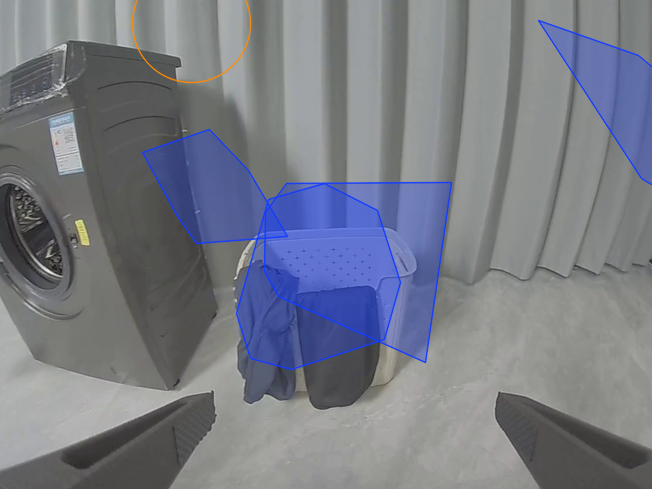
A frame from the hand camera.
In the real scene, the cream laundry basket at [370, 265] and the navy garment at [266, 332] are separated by 39.5 cm, point to point.
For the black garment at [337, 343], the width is 16.7 cm.
